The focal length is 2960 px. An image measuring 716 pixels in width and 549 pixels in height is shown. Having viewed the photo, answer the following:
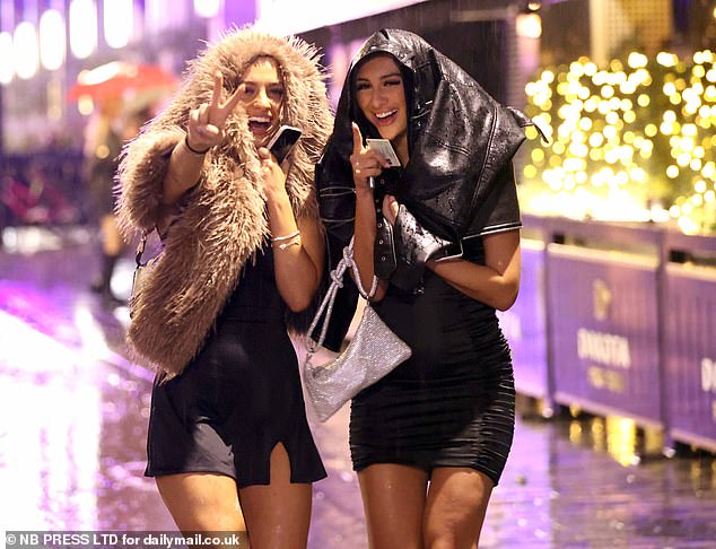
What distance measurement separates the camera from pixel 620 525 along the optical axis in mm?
13961

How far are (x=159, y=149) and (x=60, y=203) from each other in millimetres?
47575

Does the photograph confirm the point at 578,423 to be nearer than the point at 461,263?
No

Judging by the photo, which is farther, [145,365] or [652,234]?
[652,234]

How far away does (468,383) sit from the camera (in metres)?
8.59

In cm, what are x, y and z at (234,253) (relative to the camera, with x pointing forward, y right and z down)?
(865, -36, -6)

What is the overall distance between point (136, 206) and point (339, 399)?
2.72 feet

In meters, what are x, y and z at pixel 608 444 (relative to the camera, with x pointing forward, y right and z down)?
(18.02, 1.52, 1.03)

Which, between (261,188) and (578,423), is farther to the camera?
(578,423)

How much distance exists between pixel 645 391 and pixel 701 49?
10.00 feet

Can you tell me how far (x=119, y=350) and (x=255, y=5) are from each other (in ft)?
22.7

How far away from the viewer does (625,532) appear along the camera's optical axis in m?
13.7

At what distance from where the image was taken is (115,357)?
24984mm

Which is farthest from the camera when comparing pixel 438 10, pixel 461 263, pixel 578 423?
pixel 578 423

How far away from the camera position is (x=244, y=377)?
862 centimetres

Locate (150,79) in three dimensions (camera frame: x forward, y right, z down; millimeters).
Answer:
(44562, -3119, -2932)

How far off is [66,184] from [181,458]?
170 feet

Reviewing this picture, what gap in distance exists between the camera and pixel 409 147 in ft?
28.5

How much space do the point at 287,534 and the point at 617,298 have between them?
9.59 meters

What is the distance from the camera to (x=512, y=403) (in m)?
8.81

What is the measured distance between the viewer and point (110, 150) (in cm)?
3253

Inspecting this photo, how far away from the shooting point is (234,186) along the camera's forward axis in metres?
8.84

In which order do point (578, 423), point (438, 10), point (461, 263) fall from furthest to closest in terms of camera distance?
point (578, 423)
point (438, 10)
point (461, 263)
